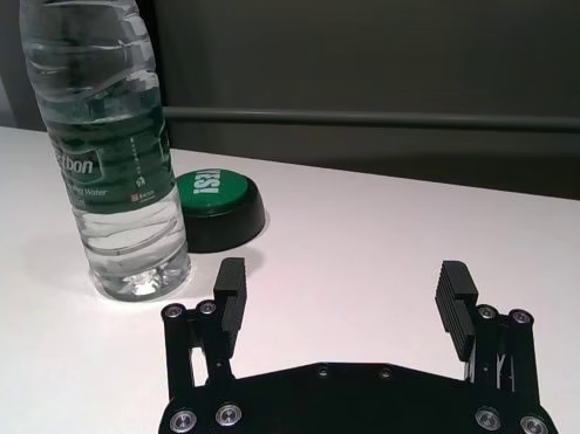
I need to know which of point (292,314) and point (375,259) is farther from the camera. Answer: point (375,259)
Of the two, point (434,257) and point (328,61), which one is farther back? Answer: point (328,61)
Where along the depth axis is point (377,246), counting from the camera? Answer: roughly 13.7 in
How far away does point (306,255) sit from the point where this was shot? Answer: roughly 13.4 in
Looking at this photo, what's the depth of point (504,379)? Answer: roughly 5.0 in
